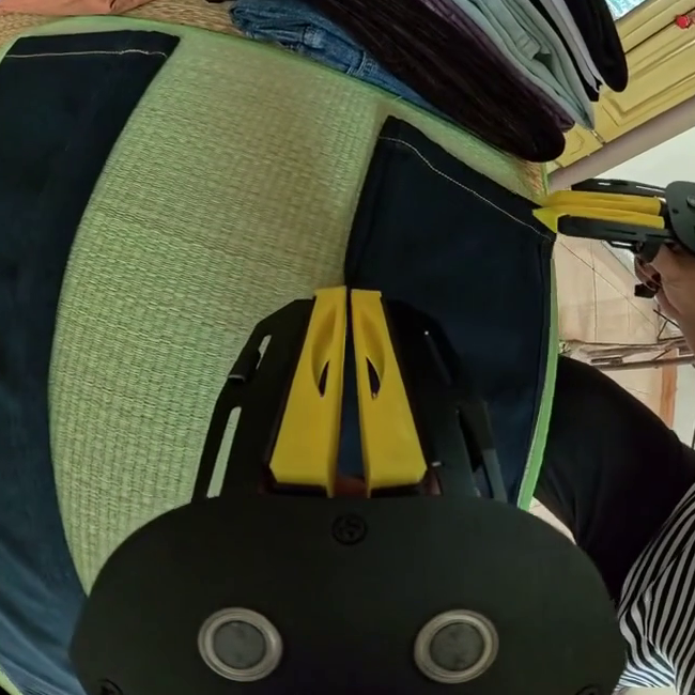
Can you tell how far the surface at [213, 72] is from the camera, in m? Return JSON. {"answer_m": 0.160}
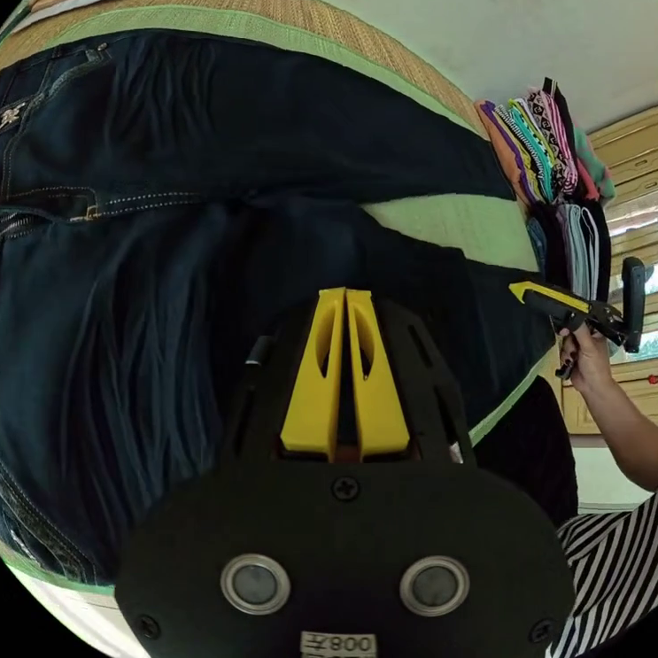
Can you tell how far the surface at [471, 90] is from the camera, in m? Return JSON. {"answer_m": 0.573}
